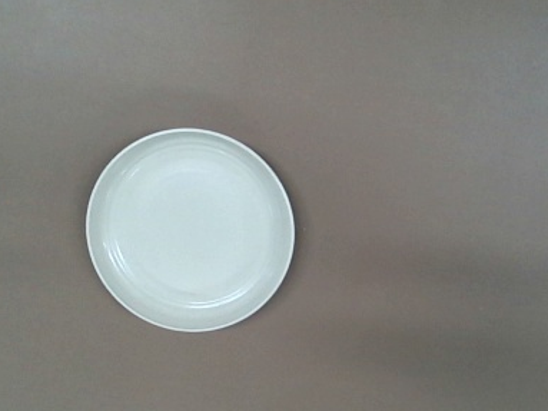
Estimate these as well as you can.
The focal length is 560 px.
<question>Quick check: width of the beige plate?
1. 20.2 centimeters
2. 29.4 centimeters
3. 13.8 centimeters
4. 9.5 centimeters</question>
<answer>1.</answer>
<question>How far off is the beige plate from whoever took this picture?
1. 120.1 centimeters
2. 54.9 centimeters</question>
<answer>2.</answer>
